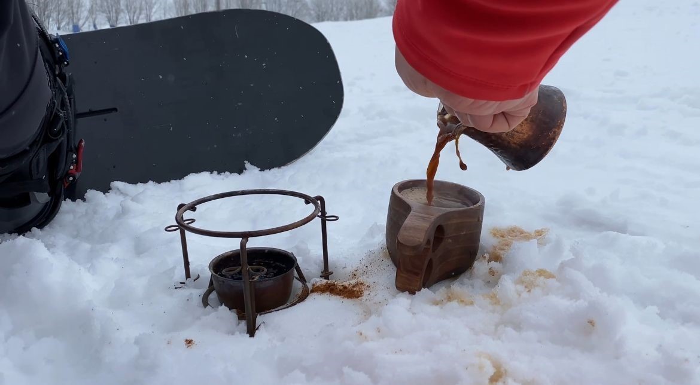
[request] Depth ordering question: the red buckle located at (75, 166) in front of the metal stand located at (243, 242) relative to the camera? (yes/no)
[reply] No.
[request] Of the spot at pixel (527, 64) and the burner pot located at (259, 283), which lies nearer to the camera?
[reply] The spot at pixel (527, 64).
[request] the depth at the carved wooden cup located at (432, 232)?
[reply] The camera is 23.3 in from the carved wooden cup located at (432, 232).
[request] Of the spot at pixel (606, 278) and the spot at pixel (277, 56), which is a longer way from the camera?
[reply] The spot at pixel (277, 56) is further away.
